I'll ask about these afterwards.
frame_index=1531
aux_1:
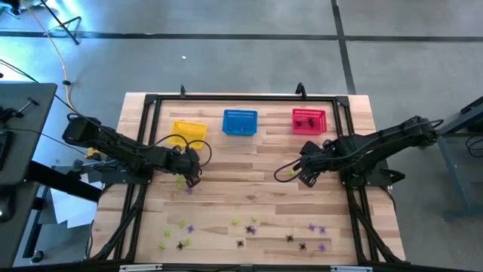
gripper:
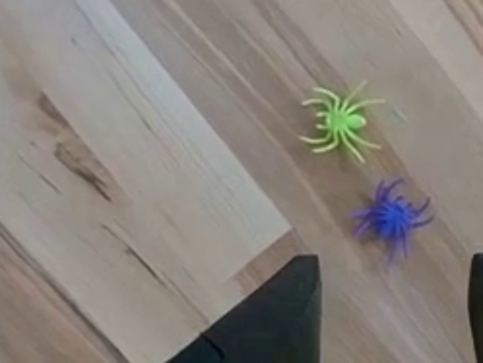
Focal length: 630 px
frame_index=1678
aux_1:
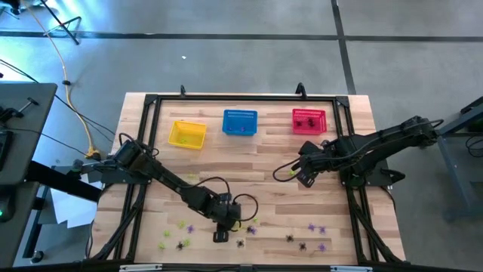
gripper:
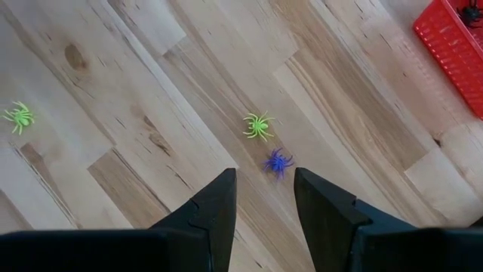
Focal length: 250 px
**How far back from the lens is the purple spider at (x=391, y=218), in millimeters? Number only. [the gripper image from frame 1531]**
252

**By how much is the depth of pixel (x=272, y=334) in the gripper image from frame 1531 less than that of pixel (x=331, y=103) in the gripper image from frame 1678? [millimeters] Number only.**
184

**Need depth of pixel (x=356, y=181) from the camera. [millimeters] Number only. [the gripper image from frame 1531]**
255

